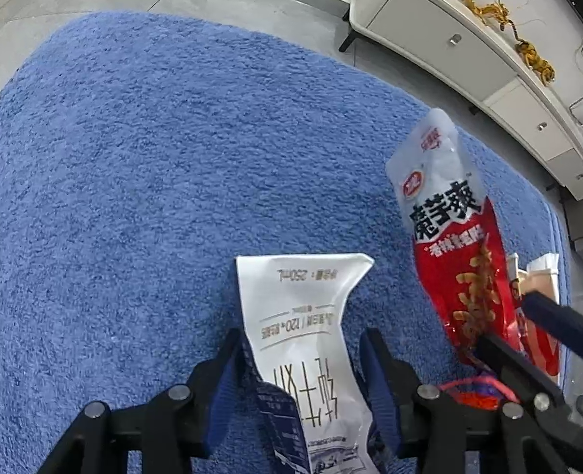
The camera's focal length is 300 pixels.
Based on this photo, what's the distance between the point at (349, 174) and the point at (408, 37)?
A. 60.8cm
B. 97.0cm
B. 97.0cm
Tell me the distance between the point at (308, 83) and the point at (339, 97). Use centimeters.
1.9cm.
From where this photo was taken, how far away is the point at (349, 174)?
A. 14.1cm
B. 7.7cm
A. 14.1cm
Estimate depth: the point at (339, 97).
A. 7.7cm
B. 30.5cm
C. 15.3cm
D. 60.8cm
C. 15.3cm
the depth at the point at (408, 37)?
A. 77.2cm
B. 51.5cm
A. 77.2cm
Say which is more distant from the camera: the point at (396, 403) or the point at (308, 83).
A. the point at (308, 83)
B. the point at (396, 403)
A. the point at (308, 83)
Tell me how far it is between the point at (502, 109) and the point at (260, 123).
A. 128.9cm
B. 65.0cm
C. 255.6cm
A. 128.9cm
